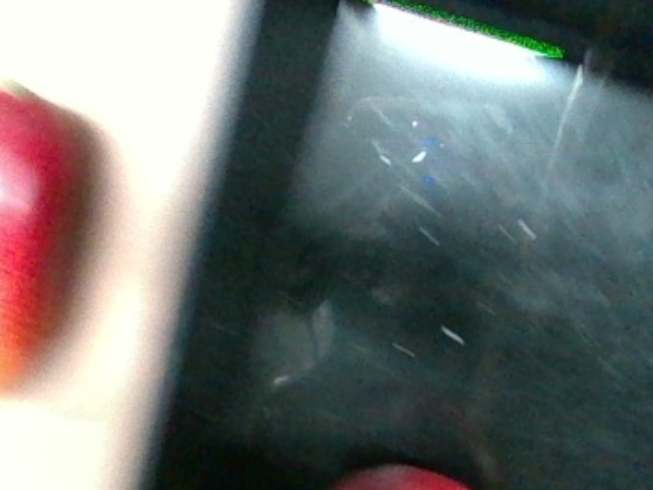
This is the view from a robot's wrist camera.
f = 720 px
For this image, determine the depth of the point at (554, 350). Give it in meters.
0.25
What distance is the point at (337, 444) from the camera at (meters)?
0.27
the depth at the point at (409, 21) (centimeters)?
24
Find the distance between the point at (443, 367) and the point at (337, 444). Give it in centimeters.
5
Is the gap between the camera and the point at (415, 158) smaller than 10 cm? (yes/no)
no
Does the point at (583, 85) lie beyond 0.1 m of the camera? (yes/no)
yes
